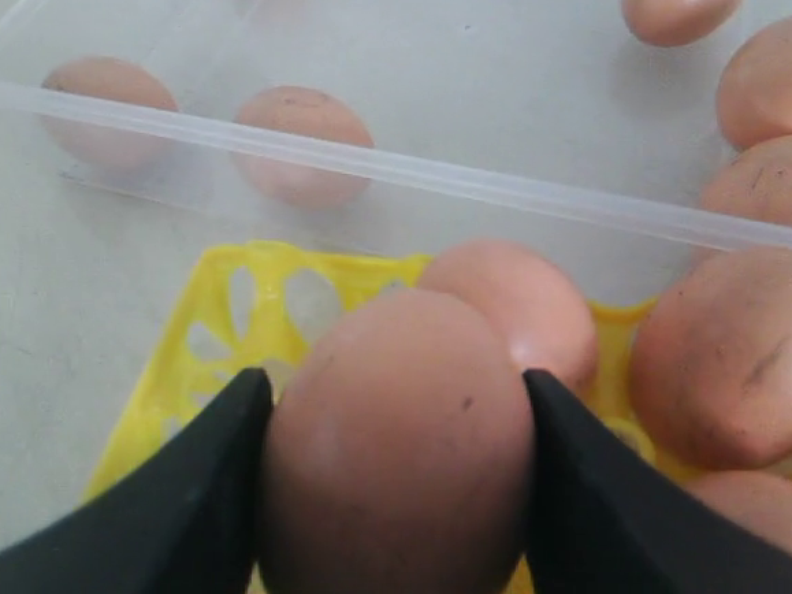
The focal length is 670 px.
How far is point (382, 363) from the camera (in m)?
0.09
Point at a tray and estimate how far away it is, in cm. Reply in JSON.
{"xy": [211, 349], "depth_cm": 19.3}
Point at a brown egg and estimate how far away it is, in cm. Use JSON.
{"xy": [398, 445], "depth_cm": 8.7}
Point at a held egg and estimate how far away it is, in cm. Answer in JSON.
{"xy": [517, 304], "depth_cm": 14.7}
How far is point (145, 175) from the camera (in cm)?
26.2
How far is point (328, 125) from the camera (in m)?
0.23
